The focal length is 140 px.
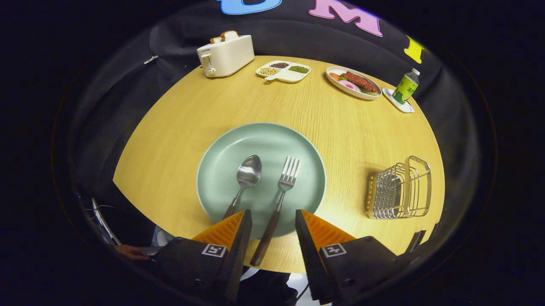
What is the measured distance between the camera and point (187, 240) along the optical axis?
0.066 metres

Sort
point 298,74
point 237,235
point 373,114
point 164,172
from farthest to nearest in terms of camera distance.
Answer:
point 298,74, point 373,114, point 164,172, point 237,235

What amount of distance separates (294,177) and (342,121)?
0.185 m

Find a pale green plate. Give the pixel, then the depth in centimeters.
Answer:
(238, 140), 24.3 centimeters

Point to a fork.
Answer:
(284, 182)

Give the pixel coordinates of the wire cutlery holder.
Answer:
(400, 189)

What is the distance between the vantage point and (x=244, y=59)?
38.3 centimetres

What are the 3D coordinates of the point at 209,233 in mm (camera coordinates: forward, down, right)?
(88, 70, -54)

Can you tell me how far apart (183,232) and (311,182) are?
257 millimetres

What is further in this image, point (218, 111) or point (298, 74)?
point (298, 74)

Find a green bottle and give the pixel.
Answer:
(406, 87)

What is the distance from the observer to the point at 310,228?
0.337ft

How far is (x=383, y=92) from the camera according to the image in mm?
334

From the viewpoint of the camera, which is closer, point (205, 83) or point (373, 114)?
point (373, 114)

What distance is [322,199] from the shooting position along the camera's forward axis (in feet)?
0.588

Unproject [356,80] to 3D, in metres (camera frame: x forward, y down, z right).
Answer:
(0.321, -0.283, 0.253)

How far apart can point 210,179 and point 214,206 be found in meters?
0.052

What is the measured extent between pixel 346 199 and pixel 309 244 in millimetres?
154

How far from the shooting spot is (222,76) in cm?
37.4

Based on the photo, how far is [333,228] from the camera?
9.9 centimetres

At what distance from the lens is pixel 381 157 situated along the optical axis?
0.771ft

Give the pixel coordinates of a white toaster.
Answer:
[225, 55]

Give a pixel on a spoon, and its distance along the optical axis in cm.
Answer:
(246,176), 21.6 cm
